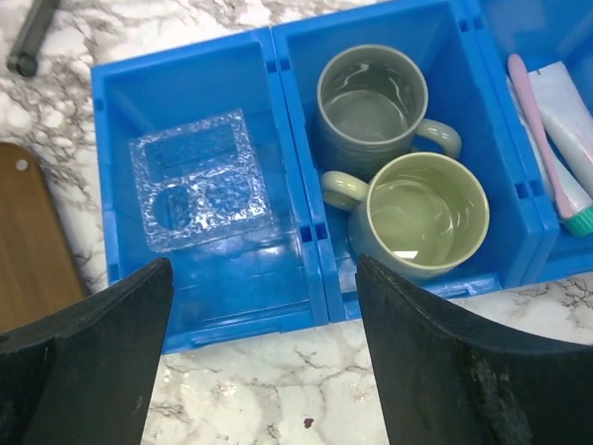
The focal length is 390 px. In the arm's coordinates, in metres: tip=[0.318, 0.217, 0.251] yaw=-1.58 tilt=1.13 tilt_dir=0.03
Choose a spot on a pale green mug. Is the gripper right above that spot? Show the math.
Pale green mug: at (419, 217)
Going straight down, the gripper lands at: (295, 296)
Offset right in the image ≈ 0.120 m
Offset up in the image ≈ 0.070 m
Image right, in the arm's axes = (cos(yaw), sin(yaw)) = (cos(-1.58), sin(-1.58)) = (-0.009, -1.000)
Image up, in the arm's axes = (-sin(yaw), cos(yaw)) = (1.000, -0.009)
Move = offset right · image right + offset up · image up = 0.120 · (-0.009, -1.000) + 0.070 · (1.000, -0.009) = (0.069, -0.121) m
New position = tip + move = (0.318, 0.217) + (0.069, -0.121) = (0.387, 0.096) m
Length of the move = √(0.069² + (-0.121)²) = 0.139 m
Lined up (within 0.02 m)? 0.139 ≥ 0.02, so no
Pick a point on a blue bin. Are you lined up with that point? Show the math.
Blue bin: at (252, 283)
Going straight down, the gripper lands at: (295, 296)
Offset right in the image ≈ -0.041 m
Offset up in the image ≈ 0.013 m
Image right, in the arm's axes = (cos(yaw), sin(yaw)) = (cos(-1.58), sin(-1.58)) = (-0.009, -1.000)
Image up, in the arm's axes = (-sin(yaw), cos(yaw)) = (1.000, -0.009)
Move = offset right · image right + offset up · image up = -0.041 · (-0.009, -1.000) + 0.013 · (1.000, -0.009) = (0.013, 0.041) m
New position = tip + move = (0.318, 0.217) + (0.013, 0.041) = (0.331, 0.258) m
Length of the move = √(0.013² + 0.041²) = 0.043 m
Lined up (within 0.02 m)? 0.043 ≥ 0.02, so no
